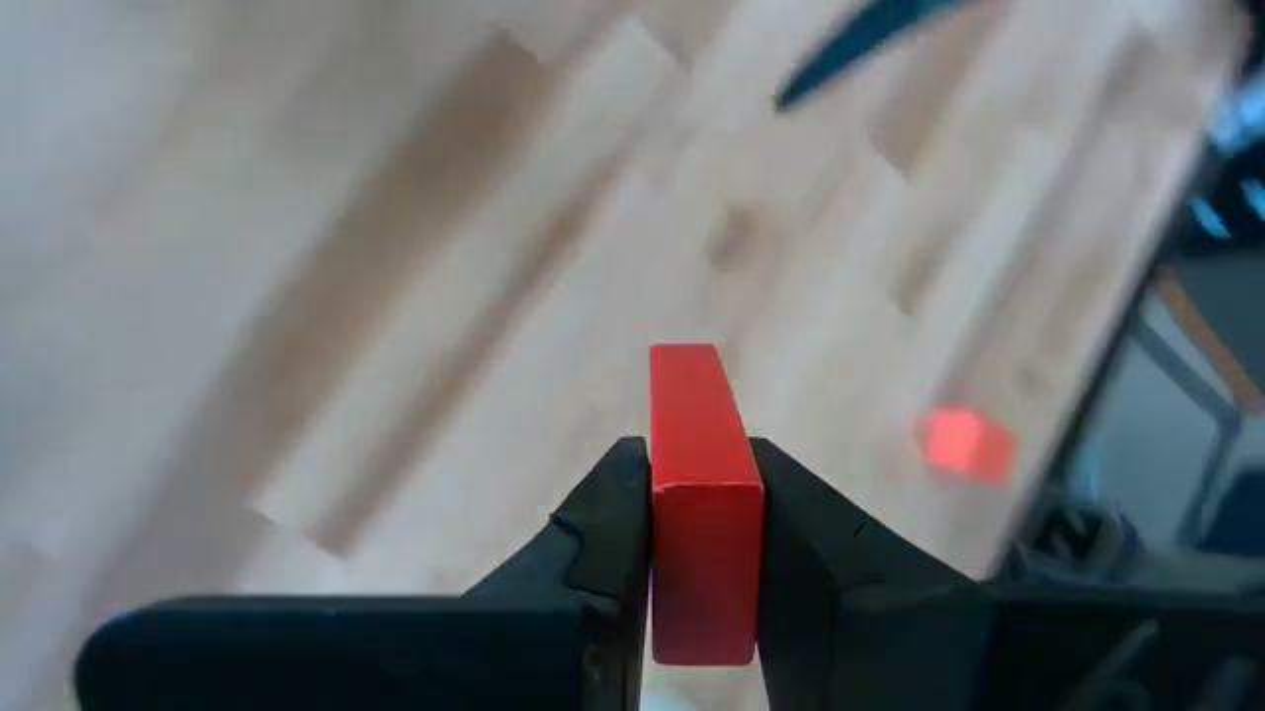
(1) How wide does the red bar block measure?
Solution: I'd estimate 1.5 cm.
